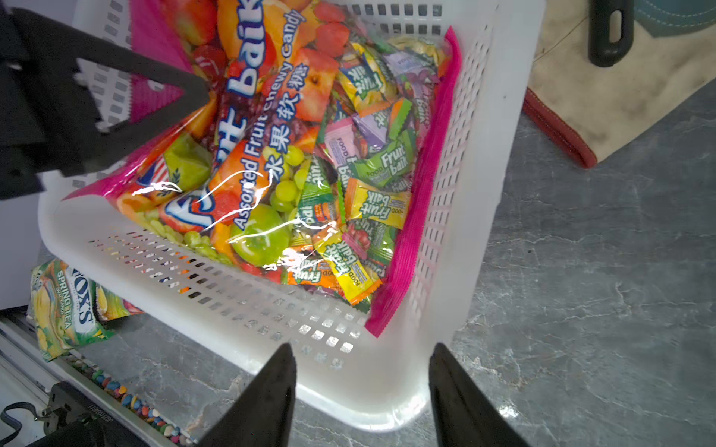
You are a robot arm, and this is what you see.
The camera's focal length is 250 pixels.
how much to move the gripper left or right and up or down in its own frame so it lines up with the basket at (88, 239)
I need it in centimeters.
23 centimeters left and 2 centimeters down
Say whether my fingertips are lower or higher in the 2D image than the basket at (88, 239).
lower
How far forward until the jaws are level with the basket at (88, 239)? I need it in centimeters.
12 centimeters
